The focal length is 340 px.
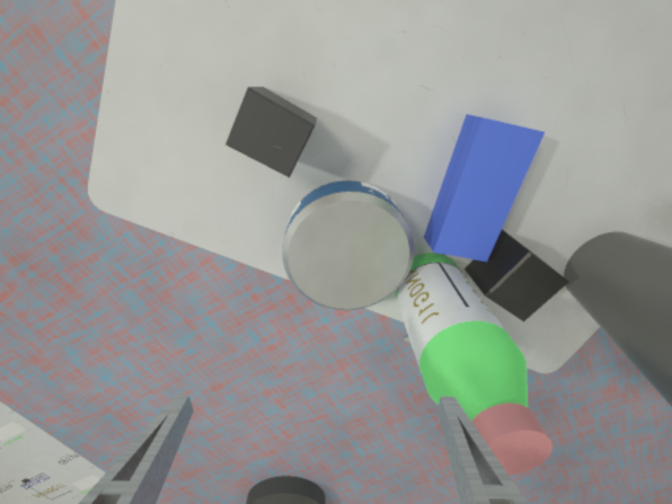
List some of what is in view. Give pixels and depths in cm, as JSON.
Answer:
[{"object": "block", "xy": [271, 130], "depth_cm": 16.8}, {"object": "bottle", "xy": [471, 360], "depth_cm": 16.3}, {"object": "can", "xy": [347, 246], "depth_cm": 21.0}, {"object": "cup", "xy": [629, 299], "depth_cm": 20.3}, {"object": "cube", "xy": [515, 277], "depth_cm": 21.9}]

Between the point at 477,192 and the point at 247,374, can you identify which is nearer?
the point at 477,192

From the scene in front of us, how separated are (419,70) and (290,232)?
0.12 metres

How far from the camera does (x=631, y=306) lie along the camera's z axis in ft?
0.66

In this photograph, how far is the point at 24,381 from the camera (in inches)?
11.73

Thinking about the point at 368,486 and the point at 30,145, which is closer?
the point at 30,145

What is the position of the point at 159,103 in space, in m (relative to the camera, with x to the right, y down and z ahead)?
(-0.106, -0.089, 0.203)

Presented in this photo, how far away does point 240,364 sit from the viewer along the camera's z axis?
0.30 meters

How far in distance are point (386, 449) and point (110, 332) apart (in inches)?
11.32

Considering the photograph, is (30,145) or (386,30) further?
(30,145)

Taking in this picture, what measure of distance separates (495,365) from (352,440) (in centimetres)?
24.1

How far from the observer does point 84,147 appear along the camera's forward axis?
0.21m

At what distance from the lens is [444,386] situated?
0.17 meters

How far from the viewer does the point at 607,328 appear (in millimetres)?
222

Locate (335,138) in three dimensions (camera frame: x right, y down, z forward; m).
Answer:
(0.000, -0.072, 0.215)

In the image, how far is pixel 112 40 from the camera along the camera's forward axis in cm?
18.8

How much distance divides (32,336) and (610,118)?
1.493ft

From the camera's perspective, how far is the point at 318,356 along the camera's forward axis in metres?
0.30
